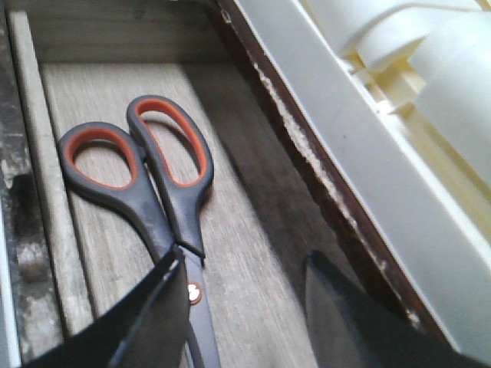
Taking the gripper as zero, is the scissors's sideways error toward the camera's right or left?
left
For someone being photographed and looking back at this camera, is the scissors on their left or right?
right
